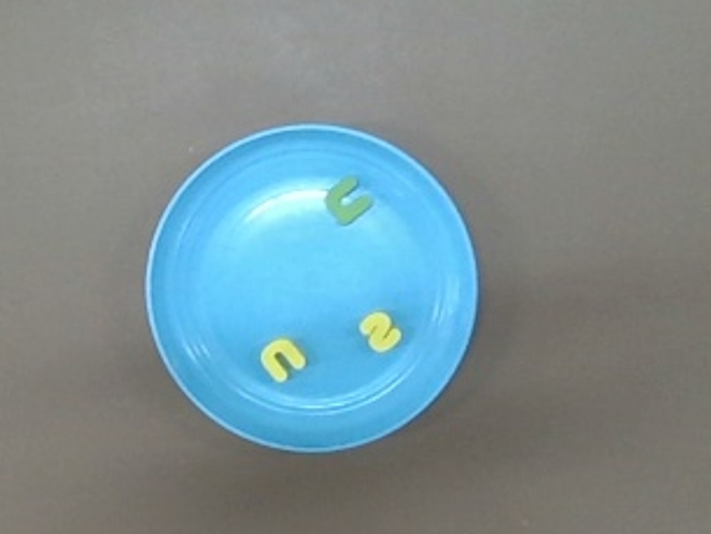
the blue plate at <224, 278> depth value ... 55.4 centimeters
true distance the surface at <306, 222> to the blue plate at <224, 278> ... 6.1 centimeters
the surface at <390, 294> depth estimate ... 55.8 centimeters
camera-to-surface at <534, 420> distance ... 57.6 centimeters
